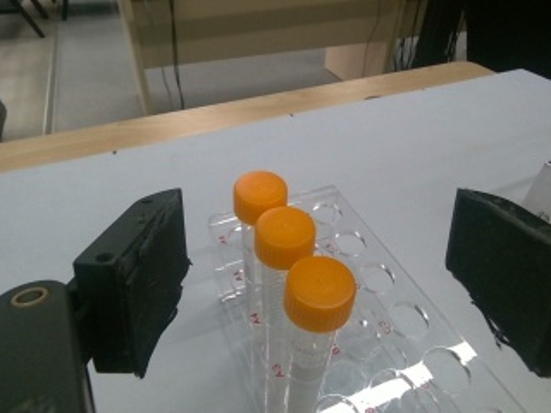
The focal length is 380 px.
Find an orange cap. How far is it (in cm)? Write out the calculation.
Position in the image: (321, 279)
Opposite edges: (316, 330), (324, 257)
Span in pixels = sqrt((324 - 316)**2 + (330 - 257)**2) = 73 px
True span ~ 2.2 cm
Distance from the camera = focal length * true span / span in pixels = 380 * 2.2 / 73 = 11.5 cm
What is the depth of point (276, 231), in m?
0.125
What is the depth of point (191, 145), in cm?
38.7
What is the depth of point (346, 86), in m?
0.556
